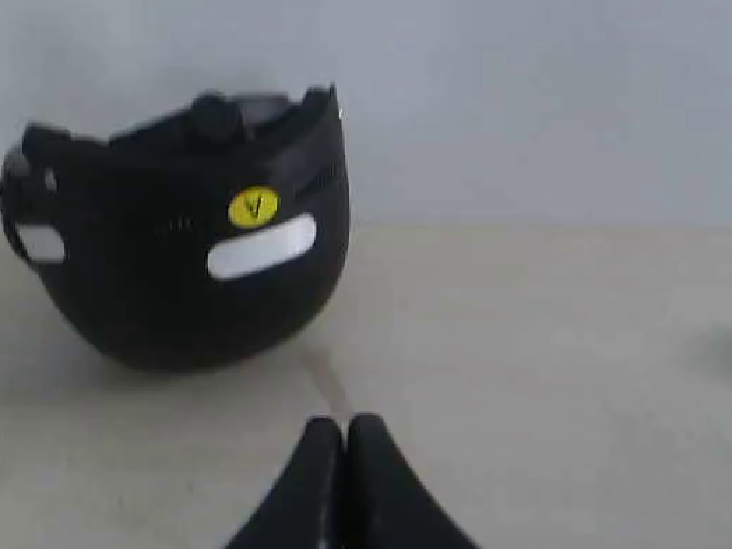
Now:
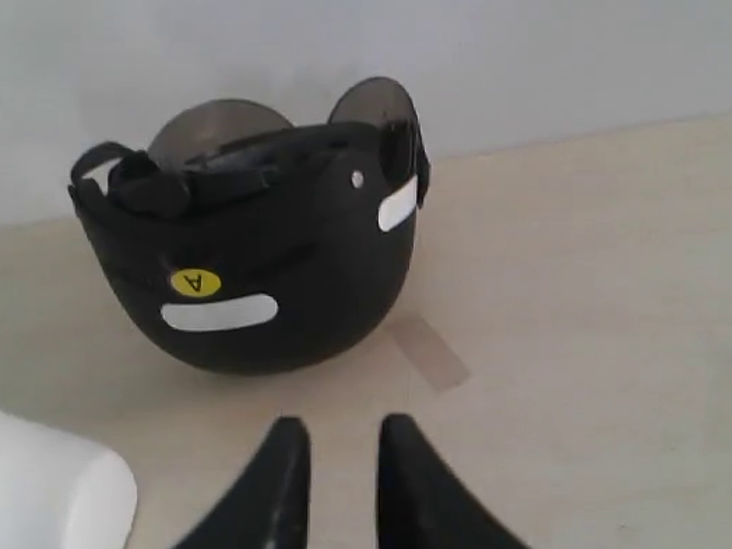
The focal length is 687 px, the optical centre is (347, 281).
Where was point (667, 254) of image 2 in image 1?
[574, 325]
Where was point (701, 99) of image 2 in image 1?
[619, 211]
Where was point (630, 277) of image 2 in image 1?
[539, 338]
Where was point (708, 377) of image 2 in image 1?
[602, 428]
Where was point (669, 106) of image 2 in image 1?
[590, 212]
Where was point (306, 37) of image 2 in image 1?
[271, 76]
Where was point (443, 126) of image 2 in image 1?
[384, 190]
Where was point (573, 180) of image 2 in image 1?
[496, 257]
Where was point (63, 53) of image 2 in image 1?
[29, 43]
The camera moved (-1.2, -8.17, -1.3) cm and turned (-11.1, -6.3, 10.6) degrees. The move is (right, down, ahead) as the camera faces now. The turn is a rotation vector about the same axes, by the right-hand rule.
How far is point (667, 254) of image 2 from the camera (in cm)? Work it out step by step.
Same point in image 1: (574, 325)
Lens distortion: small
With the camera's turn undone = (574, 325) rotated by (11.1, 6.3, -10.6) degrees = (656, 138)
Disparity in y = 138 - 254 = -116 px
Pixels from centre = 138 - 281 = -143 px
Depth = (focal length × move down - pixels from centre × move ahead) / disparity = (687 × (-8.17) - (-143) × (-1.3)) / (-116) = (-5612.79 - 185.9) / (-116) = -5798.69 / (-116) = 50.0 cm
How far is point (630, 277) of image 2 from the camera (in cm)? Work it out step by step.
Same point in image 1: (539, 338)
Lens distortion: small
With the camera's turn undone = (539, 338) rotated by (11.1, 6.3, -10.6) degrees = (620, 159)
Disparity in y = 159 - 277 = -118 px
Pixels from centre = 159 - 281 = -122 px
Depth = (focal length × move down - pixels from centre × move ahead) / disparity = (687 × (-8.17) - (-122) × (-1.3)) / (-118) = (-5612.79 - 158.6) / (-118) = -5771.39 / (-118) = 48.9 cm
